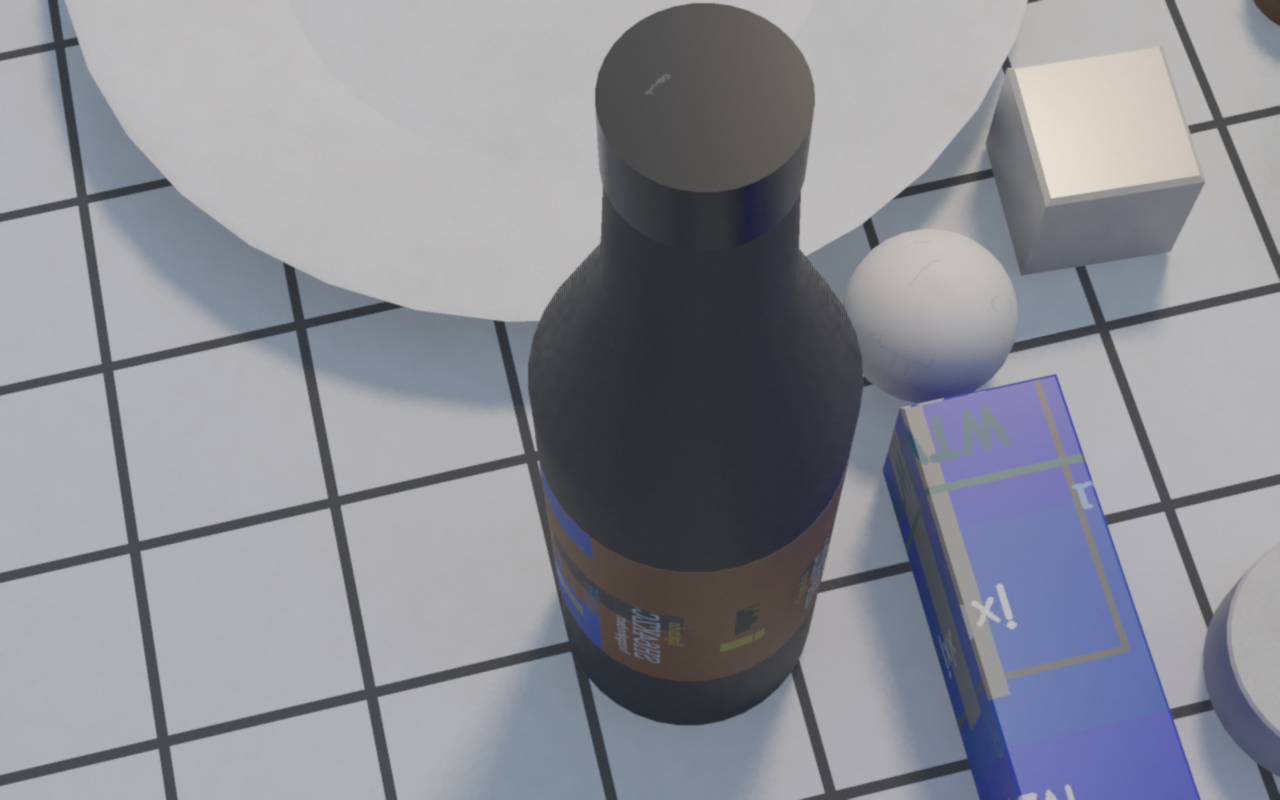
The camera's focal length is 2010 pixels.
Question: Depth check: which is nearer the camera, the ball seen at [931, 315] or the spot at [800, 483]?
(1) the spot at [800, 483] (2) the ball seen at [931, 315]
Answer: (1) the spot at [800, 483]

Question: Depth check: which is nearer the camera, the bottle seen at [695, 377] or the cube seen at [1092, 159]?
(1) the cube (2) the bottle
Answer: (2) the bottle

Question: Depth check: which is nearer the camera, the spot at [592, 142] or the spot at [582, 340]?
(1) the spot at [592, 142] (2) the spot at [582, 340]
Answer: (2) the spot at [582, 340]

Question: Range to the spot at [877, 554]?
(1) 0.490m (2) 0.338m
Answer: (1) 0.490m

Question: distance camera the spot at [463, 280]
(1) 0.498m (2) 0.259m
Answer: (1) 0.498m

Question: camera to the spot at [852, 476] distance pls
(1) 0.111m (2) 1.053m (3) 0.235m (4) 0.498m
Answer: (4) 0.498m

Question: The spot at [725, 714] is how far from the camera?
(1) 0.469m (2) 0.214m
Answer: (1) 0.469m

